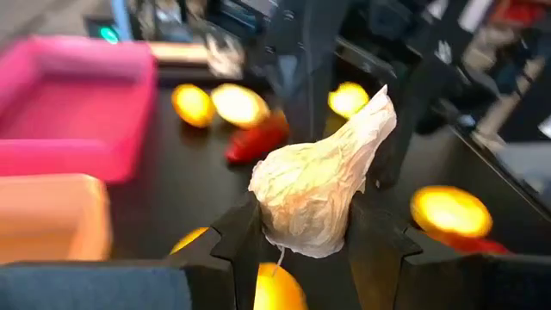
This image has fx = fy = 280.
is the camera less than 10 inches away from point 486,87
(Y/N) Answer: Y
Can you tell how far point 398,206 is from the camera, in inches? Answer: Estimated at 14.0 inches.
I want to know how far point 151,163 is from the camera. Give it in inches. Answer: Depth: 13.9 inches.
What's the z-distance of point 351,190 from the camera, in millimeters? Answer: About 94 millimeters from the camera.
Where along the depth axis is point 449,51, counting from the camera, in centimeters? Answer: Close to 15.8 centimeters.
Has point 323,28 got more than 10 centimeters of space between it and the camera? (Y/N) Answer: Y
